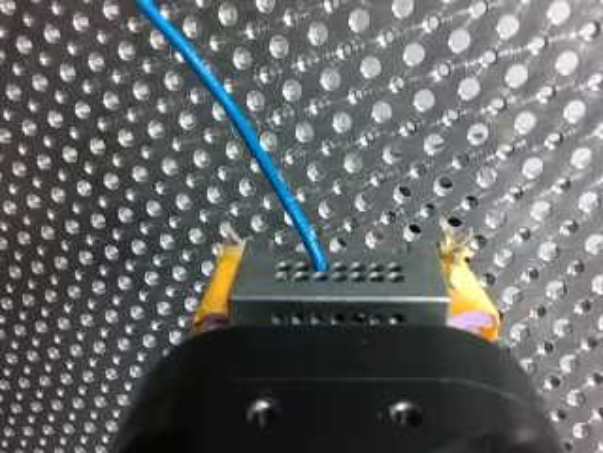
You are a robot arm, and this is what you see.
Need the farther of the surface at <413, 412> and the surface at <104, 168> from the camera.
surface at <104, 168>

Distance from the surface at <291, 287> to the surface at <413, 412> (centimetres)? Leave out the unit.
4.4

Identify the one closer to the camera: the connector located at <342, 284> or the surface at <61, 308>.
connector located at <342, 284>

